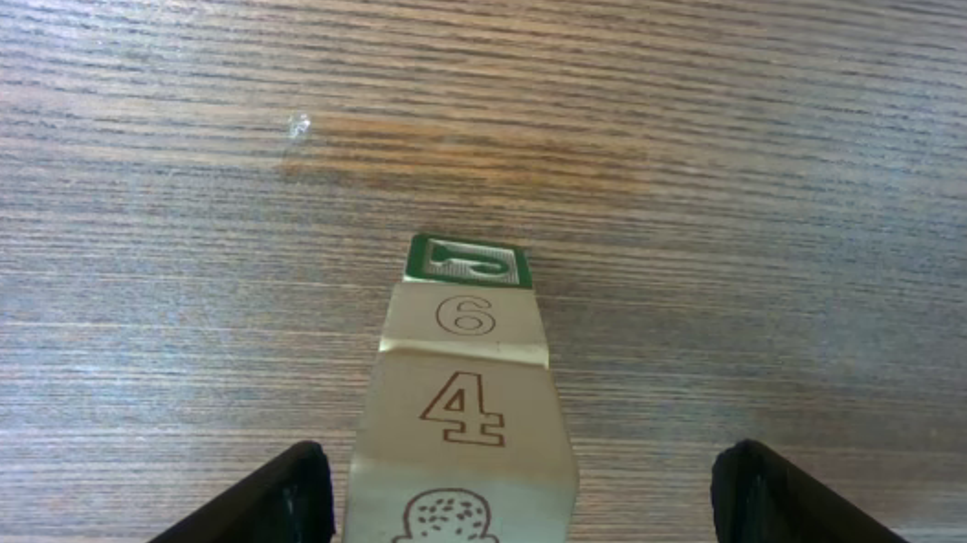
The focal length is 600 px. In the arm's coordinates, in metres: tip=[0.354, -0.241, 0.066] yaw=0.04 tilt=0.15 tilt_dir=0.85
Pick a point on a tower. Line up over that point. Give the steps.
Tower: at (468, 410)
Where the gripper would land: (528, 472)
Offset right in the image ≈ -0.010 m
Offset up in the image ≈ 0.012 m
Image right, in the arm's axes = (cos(yaw), sin(yaw)) = (cos(0.04), sin(0.04)) = (0.999, 0.040)
Image up, in the arm's axes = (-sin(yaw), cos(yaw)) = (-0.040, 0.999)
Move = offset right × image right + offset up × image up = -0.010 × (0.999, 0.040) + 0.012 × (-0.040, 0.999) = (-0.010, 0.012) m
New position = tip + move = (0.354, -0.241) + (-0.010, 0.012) = (0.344, -0.229) m
Distance to move = √((-0.010)² + 0.012²) = 0.016 m
Lined up already (within 0.02 m)? 0.016 < 0.02, so yes
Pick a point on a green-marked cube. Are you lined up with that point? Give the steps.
Green-marked cube: at (468, 261)
Where the gripper would land: (528, 472)
Offset right in the image ≈ -0.009 m
Offset up in the image ≈ 0.014 m
Image right, in the arm's axes = (cos(yaw), sin(yaw)) = (cos(0.04), sin(0.04)) = (0.999, 0.040)
Image up, in the arm's axes = (-sin(yaw), cos(yaw)) = (-0.040, 0.999)
Move = offset right × image right + offset up × image up = -0.009 × (0.999, 0.040) + 0.014 × (-0.040, 0.999) = (-0.010, 0.014) m
New position = tip + move = (0.354, -0.241) + (-0.010, 0.014) = (0.344, -0.227) m
Distance to move = √((-0.010)² + 0.014²) = 0.017 m
Lined up (within 0.02 m)? 0.017 < 0.02, so yes
